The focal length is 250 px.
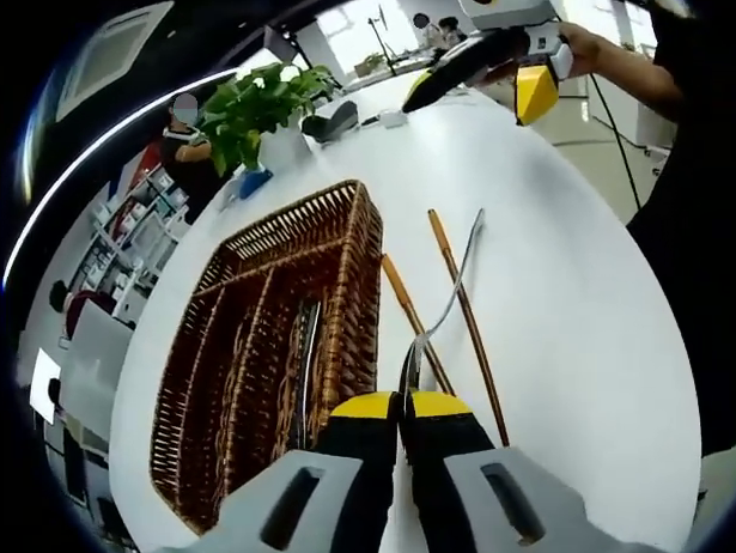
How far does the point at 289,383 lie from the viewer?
186 millimetres

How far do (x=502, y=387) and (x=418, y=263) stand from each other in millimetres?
124

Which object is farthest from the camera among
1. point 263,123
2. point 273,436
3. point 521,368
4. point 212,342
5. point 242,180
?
point 242,180

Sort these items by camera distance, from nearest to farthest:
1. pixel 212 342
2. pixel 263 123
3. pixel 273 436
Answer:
pixel 273 436
pixel 212 342
pixel 263 123

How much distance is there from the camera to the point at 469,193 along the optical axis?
243 millimetres

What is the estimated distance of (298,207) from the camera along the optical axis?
284 mm

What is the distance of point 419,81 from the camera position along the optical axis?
7.44 inches

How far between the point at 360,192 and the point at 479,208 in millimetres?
116

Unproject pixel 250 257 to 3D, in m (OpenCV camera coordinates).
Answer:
(-0.173, -0.028, 0.345)

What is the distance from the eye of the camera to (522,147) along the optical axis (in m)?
0.26

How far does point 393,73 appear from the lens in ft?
7.10

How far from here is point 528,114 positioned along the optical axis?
0.10 meters

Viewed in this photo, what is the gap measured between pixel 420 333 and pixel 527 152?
0.27 metres

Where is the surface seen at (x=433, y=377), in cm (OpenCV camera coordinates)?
(4.1, 6.5, 14.9)

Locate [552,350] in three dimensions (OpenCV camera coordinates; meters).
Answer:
(0.115, 0.046, 0.123)

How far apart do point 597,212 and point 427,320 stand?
0.635 ft

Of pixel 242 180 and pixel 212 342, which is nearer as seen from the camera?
pixel 212 342

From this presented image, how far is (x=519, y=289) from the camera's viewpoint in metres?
0.16

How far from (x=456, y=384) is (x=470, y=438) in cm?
8.5

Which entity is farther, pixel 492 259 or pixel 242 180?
pixel 242 180

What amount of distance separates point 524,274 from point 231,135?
2.032ft

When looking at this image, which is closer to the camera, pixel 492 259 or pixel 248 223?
pixel 492 259

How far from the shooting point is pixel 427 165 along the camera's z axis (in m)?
0.31
